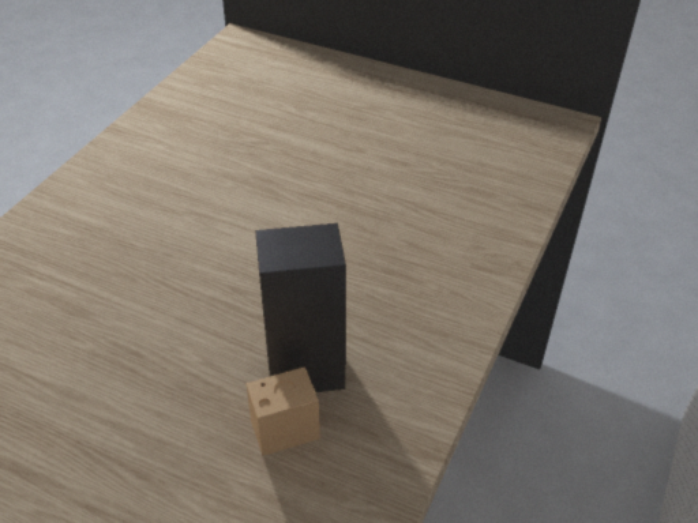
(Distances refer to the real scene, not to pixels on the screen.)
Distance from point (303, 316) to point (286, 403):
96 millimetres
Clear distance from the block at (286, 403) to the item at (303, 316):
17 millimetres
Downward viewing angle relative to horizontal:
44 deg
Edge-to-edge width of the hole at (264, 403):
13 millimetres
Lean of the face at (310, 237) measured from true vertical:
90 deg
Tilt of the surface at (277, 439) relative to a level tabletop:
90 deg
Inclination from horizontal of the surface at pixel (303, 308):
90 deg
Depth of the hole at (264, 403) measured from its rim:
4 millimetres
